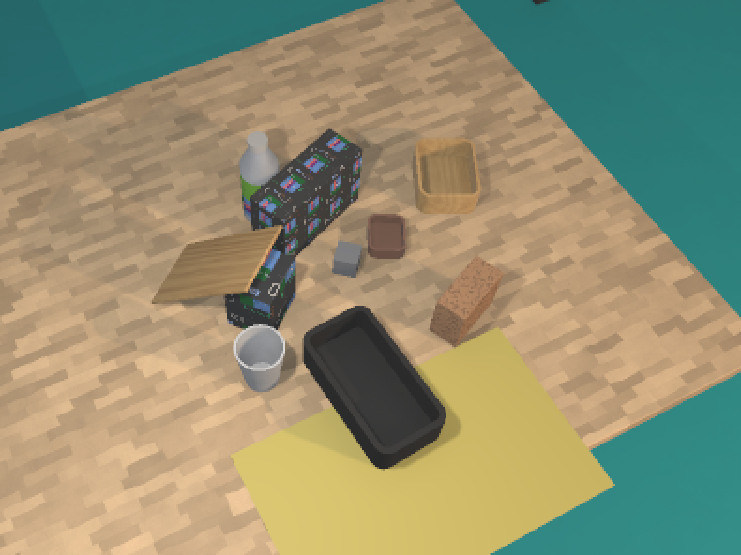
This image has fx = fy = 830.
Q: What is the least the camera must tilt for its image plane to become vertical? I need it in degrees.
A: 57
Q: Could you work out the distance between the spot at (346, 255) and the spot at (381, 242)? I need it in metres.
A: 0.081
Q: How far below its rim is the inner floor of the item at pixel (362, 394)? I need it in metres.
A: 0.047
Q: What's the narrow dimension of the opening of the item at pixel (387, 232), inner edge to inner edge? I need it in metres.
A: 0.050
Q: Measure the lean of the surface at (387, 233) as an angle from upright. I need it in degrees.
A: 89
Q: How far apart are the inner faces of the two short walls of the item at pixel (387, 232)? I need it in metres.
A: 0.061
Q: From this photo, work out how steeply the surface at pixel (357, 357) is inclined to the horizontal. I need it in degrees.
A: 0
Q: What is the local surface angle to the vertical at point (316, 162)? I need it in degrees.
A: 90
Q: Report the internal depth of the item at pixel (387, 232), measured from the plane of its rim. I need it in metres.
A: 0.017
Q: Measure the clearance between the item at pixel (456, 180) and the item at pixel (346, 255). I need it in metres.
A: 0.133
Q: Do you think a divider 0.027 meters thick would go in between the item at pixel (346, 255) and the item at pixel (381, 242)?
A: No.
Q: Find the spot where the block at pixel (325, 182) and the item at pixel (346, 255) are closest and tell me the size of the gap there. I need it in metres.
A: 0.045
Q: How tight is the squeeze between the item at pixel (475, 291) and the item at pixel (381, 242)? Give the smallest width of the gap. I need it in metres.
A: 0.104
